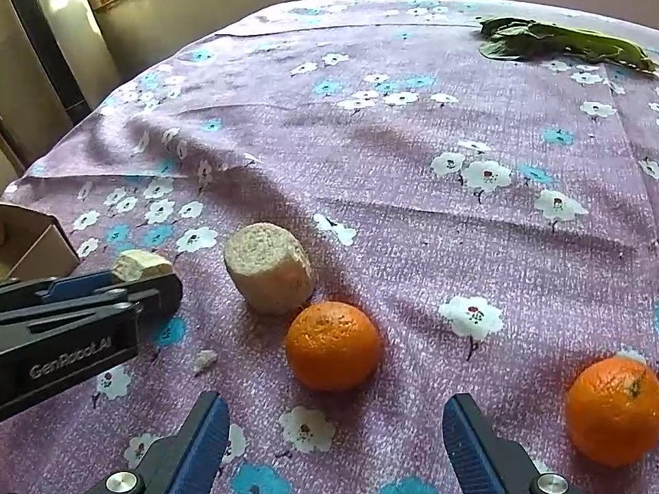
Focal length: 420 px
> To blur out the part of the flowered cloth located at column 524, row 223 for privacy, which half of the image can stay sharp, left or right?
left
> Gust hitting the flowered cloth located at column 524, row 223 on its centre-facing side: would it move right or left in the photo?
right
